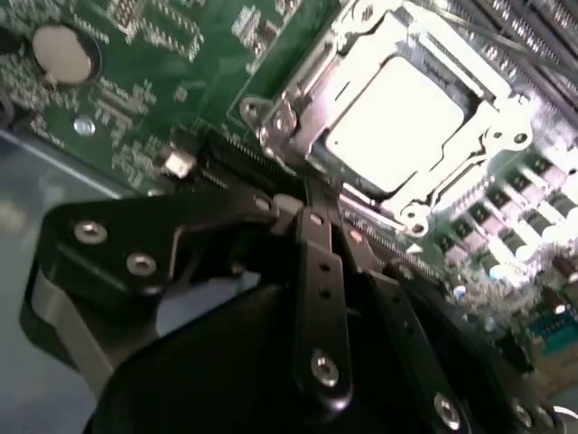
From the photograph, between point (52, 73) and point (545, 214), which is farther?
point (545, 214)

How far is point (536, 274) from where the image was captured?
0.184m

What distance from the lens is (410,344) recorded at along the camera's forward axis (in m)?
0.078

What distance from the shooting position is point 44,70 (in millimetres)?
130

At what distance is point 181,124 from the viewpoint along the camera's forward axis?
145mm

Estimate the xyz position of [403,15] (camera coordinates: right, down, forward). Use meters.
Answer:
(0.039, -0.067, 0.120)

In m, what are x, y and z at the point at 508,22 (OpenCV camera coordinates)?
(0.076, -0.066, 0.121)

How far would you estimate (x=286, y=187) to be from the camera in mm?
156

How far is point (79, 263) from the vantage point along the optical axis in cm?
6.5

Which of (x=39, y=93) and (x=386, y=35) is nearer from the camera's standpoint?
(x=386, y=35)

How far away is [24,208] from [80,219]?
118 mm

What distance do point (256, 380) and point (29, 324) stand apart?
2.12 inches

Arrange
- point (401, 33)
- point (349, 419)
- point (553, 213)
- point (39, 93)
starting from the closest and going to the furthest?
1. point (349, 419)
2. point (401, 33)
3. point (39, 93)
4. point (553, 213)

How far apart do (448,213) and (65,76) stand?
16.8cm

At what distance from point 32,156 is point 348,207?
0.444 ft

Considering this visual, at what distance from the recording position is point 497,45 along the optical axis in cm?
12.5

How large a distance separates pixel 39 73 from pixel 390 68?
0.434 feet

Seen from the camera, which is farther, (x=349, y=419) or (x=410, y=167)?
(x=410, y=167)

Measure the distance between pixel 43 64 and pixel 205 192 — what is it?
8.5 cm

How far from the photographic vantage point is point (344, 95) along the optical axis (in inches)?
5.17

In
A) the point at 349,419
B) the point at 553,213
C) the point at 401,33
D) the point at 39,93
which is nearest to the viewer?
the point at 349,419

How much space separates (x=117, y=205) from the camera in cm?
8.2

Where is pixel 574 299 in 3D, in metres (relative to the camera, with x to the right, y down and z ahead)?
(0.147, 0.043, 0.181)
